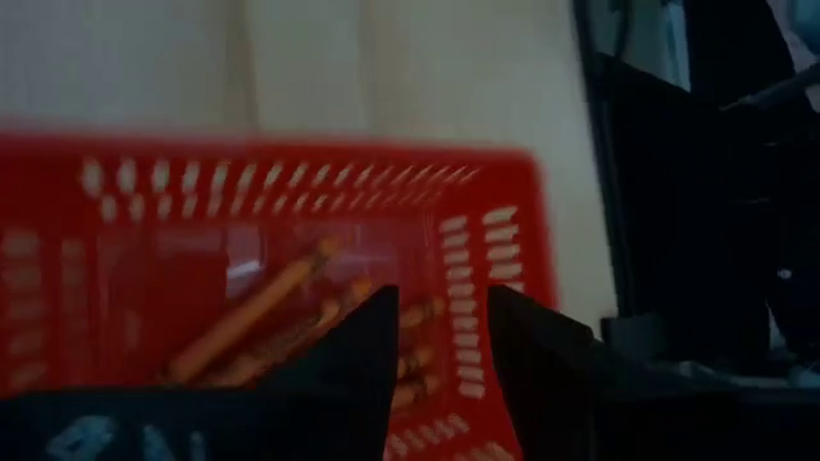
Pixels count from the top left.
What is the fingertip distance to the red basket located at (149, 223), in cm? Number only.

10.3

